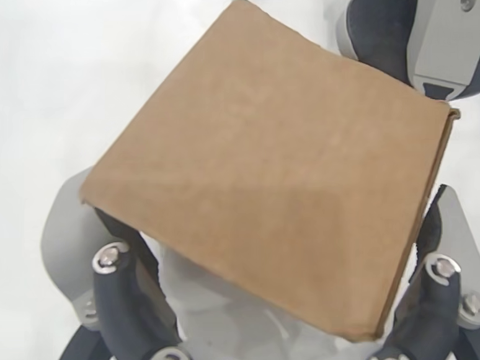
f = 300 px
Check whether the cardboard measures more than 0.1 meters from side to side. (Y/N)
N
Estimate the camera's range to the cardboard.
0.080 meters
